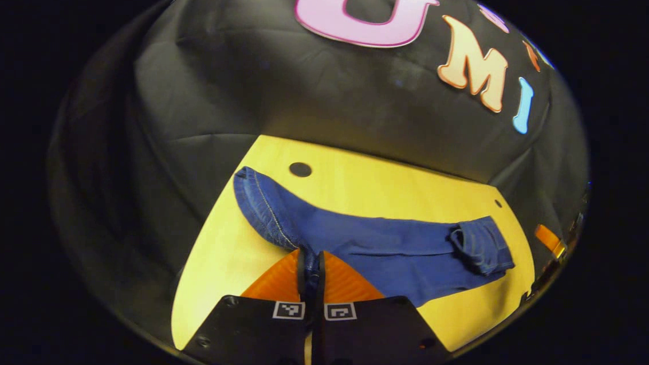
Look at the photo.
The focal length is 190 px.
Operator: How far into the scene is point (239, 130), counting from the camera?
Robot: Estimated at 462mm.
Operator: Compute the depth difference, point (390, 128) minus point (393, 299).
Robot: It's 382mm deeper.
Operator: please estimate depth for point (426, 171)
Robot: Depth: 563mm.
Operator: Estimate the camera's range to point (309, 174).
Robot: Maybe 418mm.
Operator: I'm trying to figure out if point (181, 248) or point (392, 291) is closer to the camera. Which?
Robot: Point (392, 291) is nearer.
